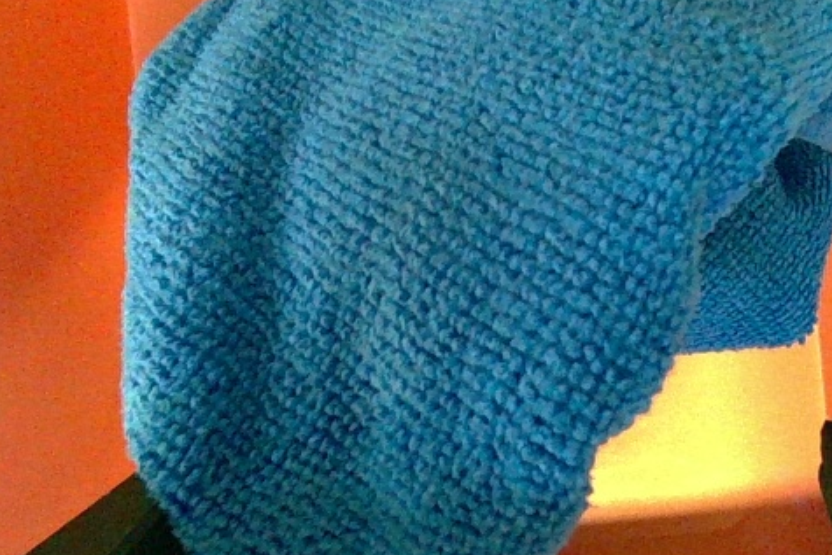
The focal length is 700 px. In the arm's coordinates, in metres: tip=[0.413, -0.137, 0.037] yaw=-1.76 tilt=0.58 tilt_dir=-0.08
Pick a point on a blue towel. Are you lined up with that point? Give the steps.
Blue towel: pixel (461, 251)
Going straight down, the gripper lands at: (515, 432)
Error right in the image ≈ -0.006 m
Error up in the image ≈ 0.023 m
Image right, in the arm's axes = (cos(yaw), sin(yaw)) = (cos(-1.76), sin(-1.76)) = (-0.188, -0.982)
Image up, in the arm's axes = (-sin(yaw), cos(yaw)) = (0.982, -0.188)
Move = error right × image right + error up × image up = -0.006 × (-0.188, -0.982) + 0.023 × (0.982, -0.188) = (0.024, 0.002) m
New position = tip + move = (0.413, -0.137) + (0.024, 0.002) = (0.437, -0.135) m
Length of the move = √(0.024² + 0.002²) = 0.024 m
Lined up (within 0.02 m)? 0.024 ≥ 0.02, so no
